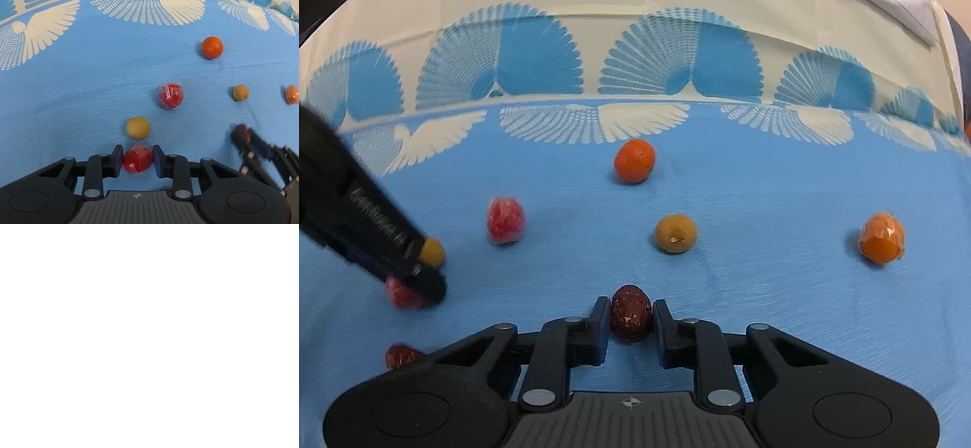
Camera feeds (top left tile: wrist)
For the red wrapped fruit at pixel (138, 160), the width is 0.03 m.
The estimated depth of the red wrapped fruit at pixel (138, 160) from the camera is 0.13 m.
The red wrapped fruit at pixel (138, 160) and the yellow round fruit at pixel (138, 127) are 0.04 m apart.
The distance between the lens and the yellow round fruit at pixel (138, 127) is 0.16 m.
